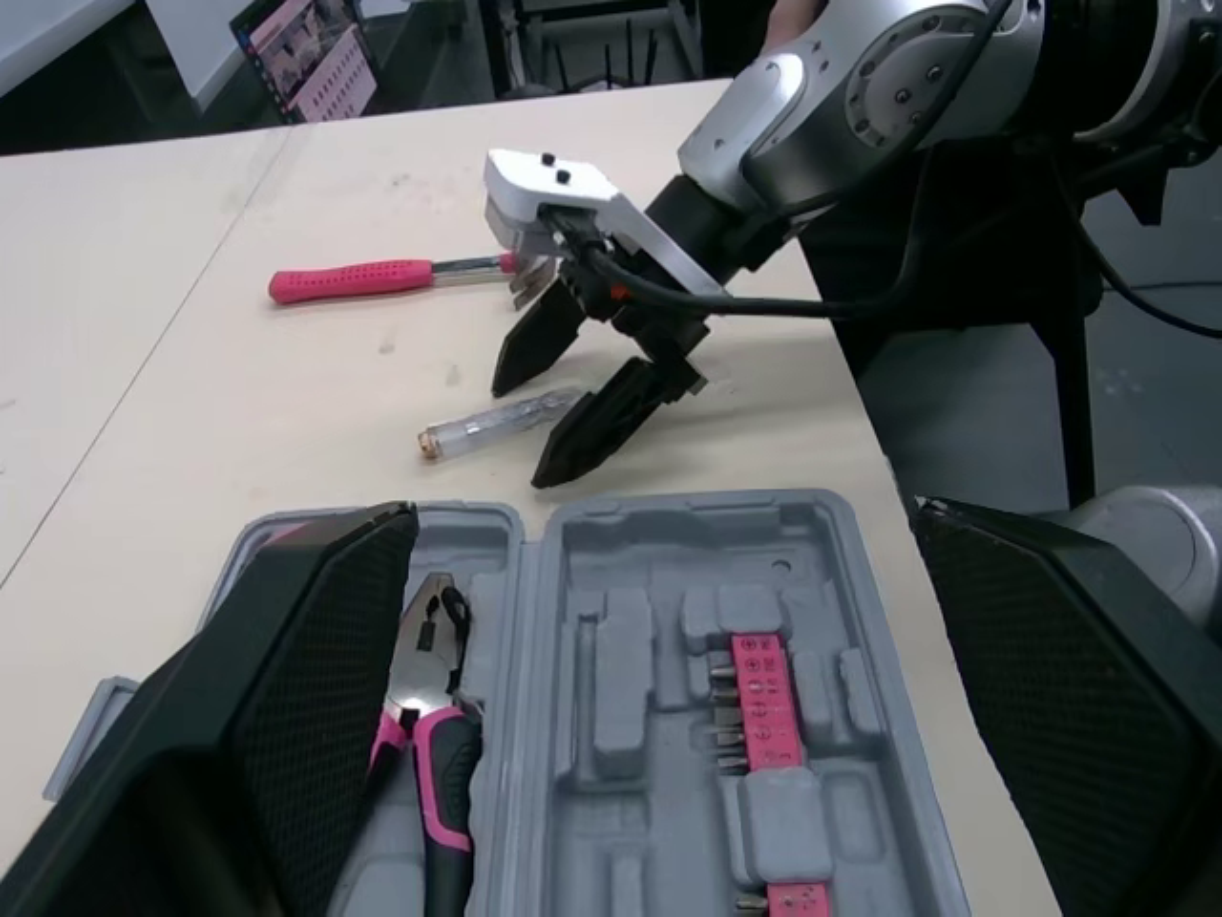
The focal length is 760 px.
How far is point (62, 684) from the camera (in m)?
0.291
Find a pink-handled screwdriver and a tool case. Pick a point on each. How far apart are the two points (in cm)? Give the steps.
Pink-handled screwdriver: at (375, 277), depth ≈ 44.7 cm
Tool case: at (613, 810), depth ≈ 22.2 cm
Gap across the image ≈ 25.3 cm
Depth gap = 44.7 − 22.2 = 22.5 cm
Total distance = √(gap across the image² + depth gap²) = √(25.3² + 22.5²) = 33.9 cm
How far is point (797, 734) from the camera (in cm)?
22.9
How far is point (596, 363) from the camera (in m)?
0.385
